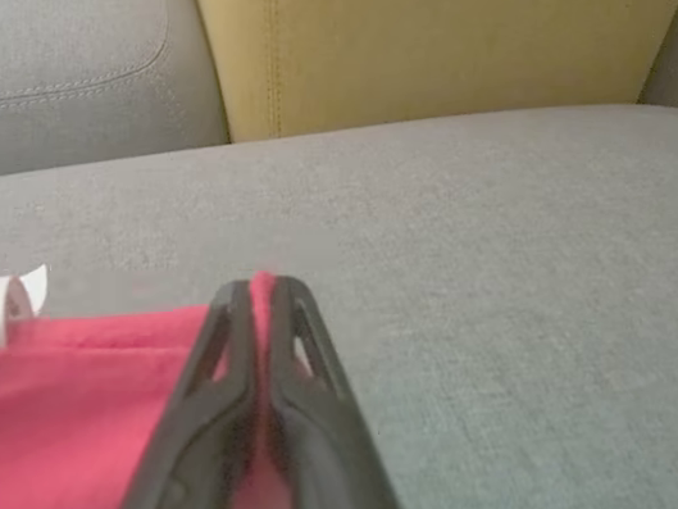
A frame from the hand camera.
Input: How much distance separates the camera from the spot at <367, 8>? Round it.
Output: 38 centimetres, roughly.
Input: The spot at <660, 31> from the spot at <472, 172>, distance? Round it.
Output: It's about 24 centimetres.
Input: If I'm looking through this camera, how far away is the spot at <581, 169>? Round it.
Output: Looks like 31 centimetres.
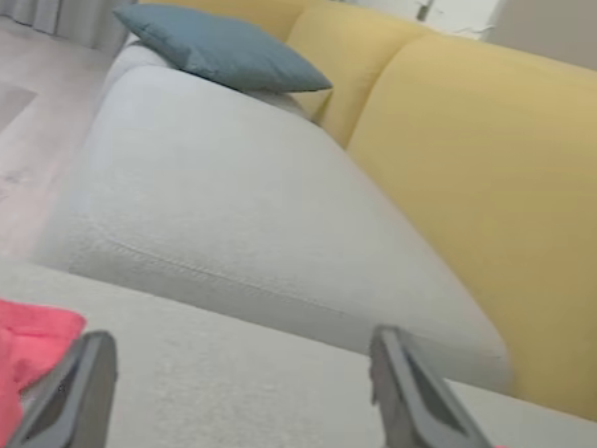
Input: How much distance separates the camera from the spot at <290, 284>? Round it.
Output: 68 centimetres, roughly.
Input: The spot at <436, 76> from the spot at <495, 334>, distance? Round it.
Output: It's about 73 centimetres.
Input: If I'm looking through this camera, how far away is the spot at <436, 76>? Round it.
Output: Looks like 140 centimetres.
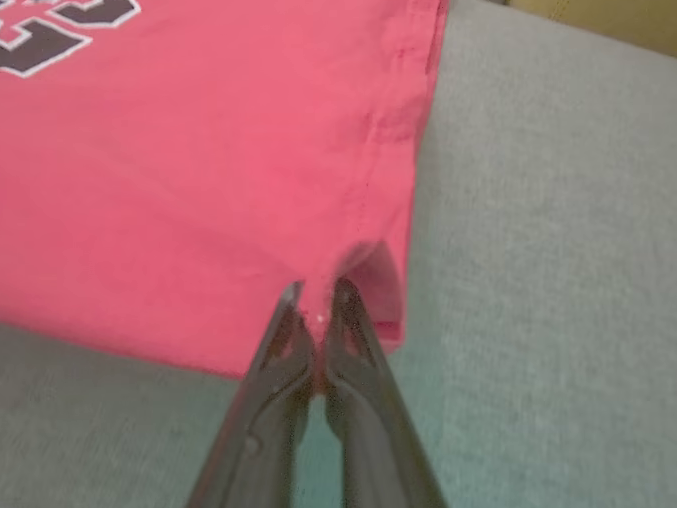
Input: How much distance separates the camera from the spot at <169, 192>? Round it.
Output: 16 centimetres, roughly.
Input: The spot at <30, 241> from the spot at <571, 54>, distance? Round it.
Output: It's about 29 centimetres.
Input: If I'm looking through this camera, how far away is the spot at <121, 110>? Round it.
Output: Looks like 18 centimetres.
